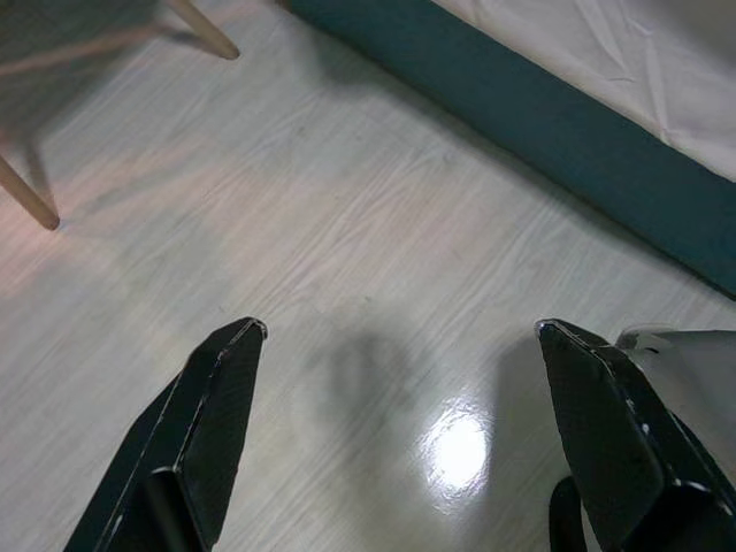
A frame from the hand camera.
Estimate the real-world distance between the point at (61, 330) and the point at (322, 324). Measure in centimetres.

The distance is about 33.4cm.

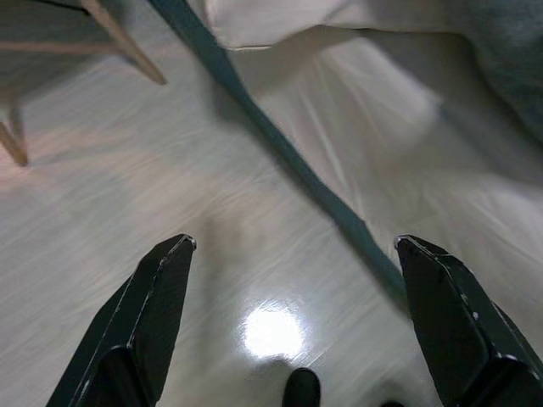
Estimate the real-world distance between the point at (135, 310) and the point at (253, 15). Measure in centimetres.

The distance is about 32.0cm.

